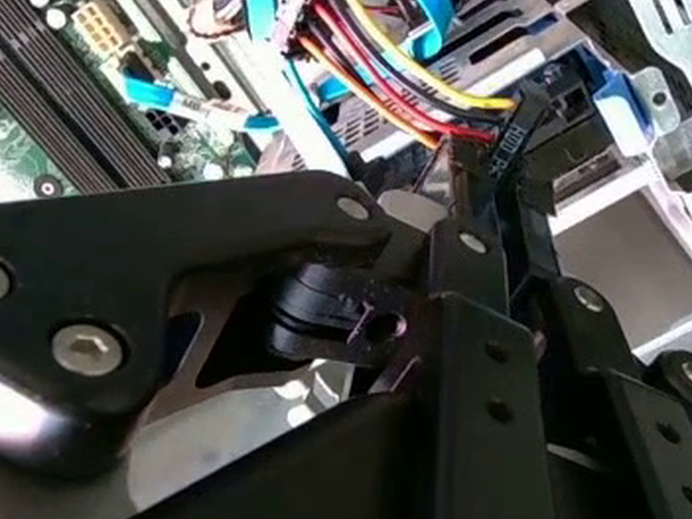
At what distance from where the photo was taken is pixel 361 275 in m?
0.113

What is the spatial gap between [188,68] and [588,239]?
17.6cm

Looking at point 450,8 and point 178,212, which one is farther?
point 450,8

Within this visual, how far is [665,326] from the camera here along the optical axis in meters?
0.201

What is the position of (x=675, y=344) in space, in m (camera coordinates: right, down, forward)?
(0.087, 0.023, 0.198)

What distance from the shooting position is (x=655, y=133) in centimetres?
18.3

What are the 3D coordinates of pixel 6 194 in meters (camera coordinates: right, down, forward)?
(-0.145, -0.028, 0.354)

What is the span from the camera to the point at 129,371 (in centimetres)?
7.6

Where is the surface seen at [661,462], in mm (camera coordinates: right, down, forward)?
(36, 23, 85)

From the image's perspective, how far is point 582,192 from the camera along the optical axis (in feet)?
0.648

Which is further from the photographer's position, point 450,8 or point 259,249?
point 450,8

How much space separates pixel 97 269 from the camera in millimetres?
86

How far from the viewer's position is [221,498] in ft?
0.228

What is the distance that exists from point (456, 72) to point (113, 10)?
0.160 m

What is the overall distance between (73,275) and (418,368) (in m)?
0.039

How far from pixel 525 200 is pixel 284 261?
63 millimetres

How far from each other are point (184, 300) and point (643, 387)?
0.059m

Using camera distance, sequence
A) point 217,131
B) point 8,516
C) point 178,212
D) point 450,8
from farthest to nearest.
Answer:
1. point 217,131
2. point 450,8
3. point 178,212
4. point 8,516

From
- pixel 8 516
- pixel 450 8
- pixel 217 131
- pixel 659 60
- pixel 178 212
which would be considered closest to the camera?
pixel 8 516

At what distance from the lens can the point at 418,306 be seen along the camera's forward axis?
4.19 inches

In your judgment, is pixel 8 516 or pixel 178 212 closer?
pixel 8 516

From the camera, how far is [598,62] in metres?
0.186

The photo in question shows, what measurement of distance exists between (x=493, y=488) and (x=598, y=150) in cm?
13.6
